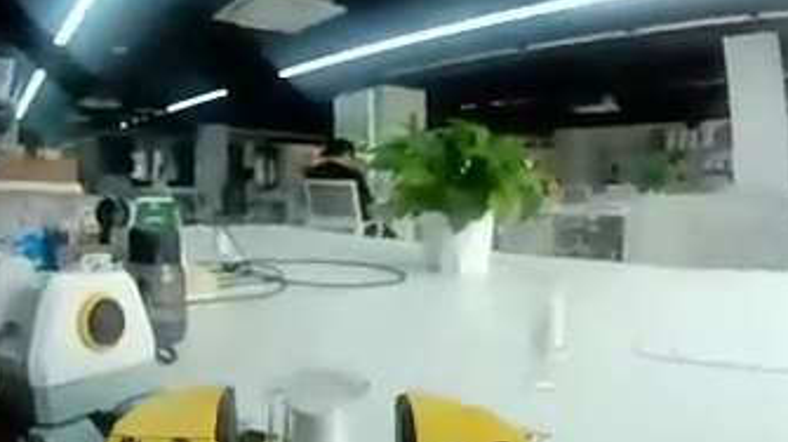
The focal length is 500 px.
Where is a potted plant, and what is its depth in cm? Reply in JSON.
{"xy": [459, 175], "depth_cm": 92.1}
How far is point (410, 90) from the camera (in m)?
6.001
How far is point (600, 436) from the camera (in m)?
0.290
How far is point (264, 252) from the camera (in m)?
1.282
